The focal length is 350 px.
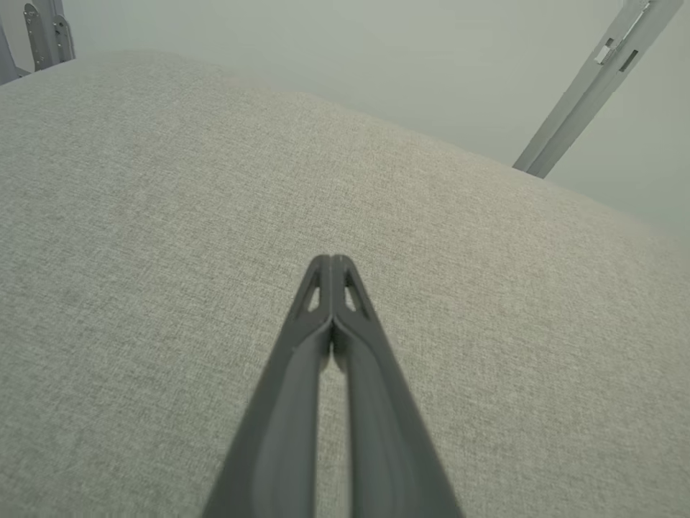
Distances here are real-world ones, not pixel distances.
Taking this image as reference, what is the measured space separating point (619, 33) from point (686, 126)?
21.7cm

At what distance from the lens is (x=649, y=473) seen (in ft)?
0.58

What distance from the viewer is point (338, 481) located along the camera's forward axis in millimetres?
140

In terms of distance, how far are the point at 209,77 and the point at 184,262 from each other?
0.25 meters

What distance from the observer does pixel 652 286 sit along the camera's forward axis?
11.43 inches

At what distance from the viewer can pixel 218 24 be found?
0.60 metres

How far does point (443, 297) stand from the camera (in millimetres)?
214

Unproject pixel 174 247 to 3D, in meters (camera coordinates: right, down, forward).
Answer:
(-0.090, -0.006, 0.180)

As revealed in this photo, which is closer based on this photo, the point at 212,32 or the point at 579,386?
the point at 579,386

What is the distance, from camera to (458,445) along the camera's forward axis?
0.16 meters

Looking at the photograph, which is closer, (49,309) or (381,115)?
(49,309)

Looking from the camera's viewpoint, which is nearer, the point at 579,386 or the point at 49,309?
the point at 49,309

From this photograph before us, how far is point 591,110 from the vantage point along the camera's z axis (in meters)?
0.62

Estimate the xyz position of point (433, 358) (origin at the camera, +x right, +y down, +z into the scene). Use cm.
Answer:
(4.5, 5.0, 18.4)

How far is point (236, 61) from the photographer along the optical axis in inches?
25.18

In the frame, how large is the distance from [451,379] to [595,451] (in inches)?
3.03

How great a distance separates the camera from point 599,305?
251mm

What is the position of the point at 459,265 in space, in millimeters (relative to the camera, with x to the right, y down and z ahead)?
(76, 4, 238)

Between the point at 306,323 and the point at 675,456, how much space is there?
0.23 m

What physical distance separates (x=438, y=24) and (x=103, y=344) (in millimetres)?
648

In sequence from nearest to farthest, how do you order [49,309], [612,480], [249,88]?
[49,309] → [612,480] → [249,88]

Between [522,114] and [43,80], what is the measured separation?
697 millimetres

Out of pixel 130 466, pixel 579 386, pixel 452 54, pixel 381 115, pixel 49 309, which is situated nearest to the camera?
pixel 130 466
